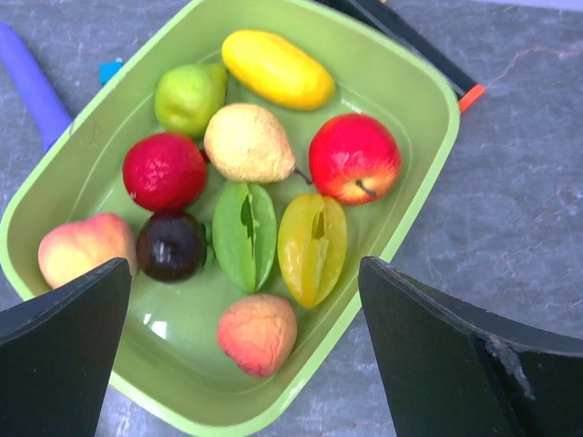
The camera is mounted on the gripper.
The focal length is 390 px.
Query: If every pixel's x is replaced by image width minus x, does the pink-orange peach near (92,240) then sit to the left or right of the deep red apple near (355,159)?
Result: right
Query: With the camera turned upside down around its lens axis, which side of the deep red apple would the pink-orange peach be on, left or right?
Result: right
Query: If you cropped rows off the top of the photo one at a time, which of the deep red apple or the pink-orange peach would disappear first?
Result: the deep red apple
